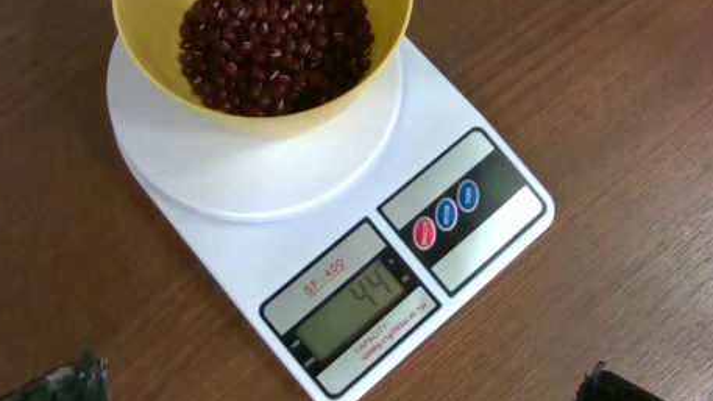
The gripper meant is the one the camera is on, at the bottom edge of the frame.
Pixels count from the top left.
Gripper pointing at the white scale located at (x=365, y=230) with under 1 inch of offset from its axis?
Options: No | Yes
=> No
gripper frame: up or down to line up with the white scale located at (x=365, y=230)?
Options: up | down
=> down
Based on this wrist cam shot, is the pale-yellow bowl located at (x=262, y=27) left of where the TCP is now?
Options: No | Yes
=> Yes
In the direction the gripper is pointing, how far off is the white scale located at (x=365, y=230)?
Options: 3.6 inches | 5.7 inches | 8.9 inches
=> 5.7 inches
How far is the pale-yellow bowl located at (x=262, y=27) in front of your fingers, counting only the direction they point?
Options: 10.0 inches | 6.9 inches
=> 6.9 inches
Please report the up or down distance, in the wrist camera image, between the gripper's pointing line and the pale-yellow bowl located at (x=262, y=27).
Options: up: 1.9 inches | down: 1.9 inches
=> up: 1.9 inches
